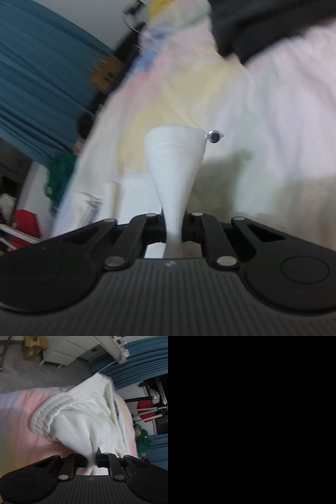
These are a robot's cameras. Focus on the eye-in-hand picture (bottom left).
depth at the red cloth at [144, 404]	1.2 meters.
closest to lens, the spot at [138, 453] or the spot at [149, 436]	The spot at [138, 453].
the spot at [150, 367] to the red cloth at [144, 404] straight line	0.9 meters.
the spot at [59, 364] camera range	1.3 meters.
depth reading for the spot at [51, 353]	0.8 meters.
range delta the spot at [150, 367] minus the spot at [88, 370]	-0.6 meters.
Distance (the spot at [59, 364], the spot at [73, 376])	0.3 meters.
